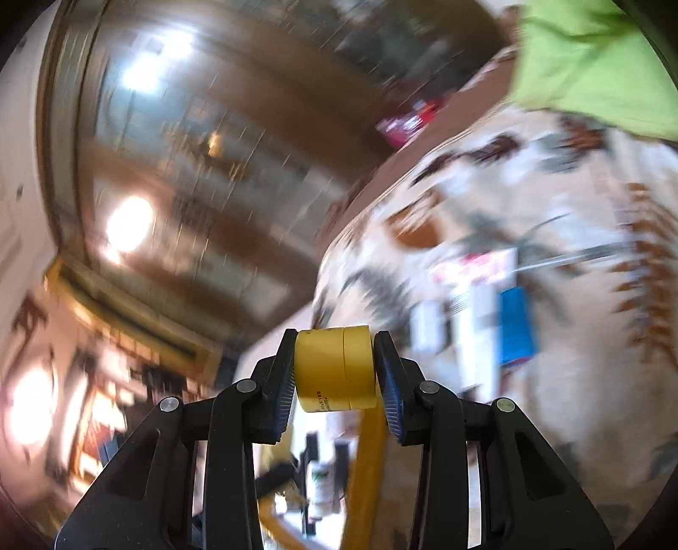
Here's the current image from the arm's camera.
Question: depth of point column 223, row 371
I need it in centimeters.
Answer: Around 253.1 cm.

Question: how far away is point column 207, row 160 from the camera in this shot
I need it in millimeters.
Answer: Maybe 1023 mm.

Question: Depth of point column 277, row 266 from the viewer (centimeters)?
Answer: Point column 277, row 266 sits about 152.3 cm away.

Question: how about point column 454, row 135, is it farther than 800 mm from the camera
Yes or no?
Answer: no

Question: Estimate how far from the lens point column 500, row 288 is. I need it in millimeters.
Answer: About 206 mm.

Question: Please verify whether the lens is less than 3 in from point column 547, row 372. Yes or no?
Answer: no

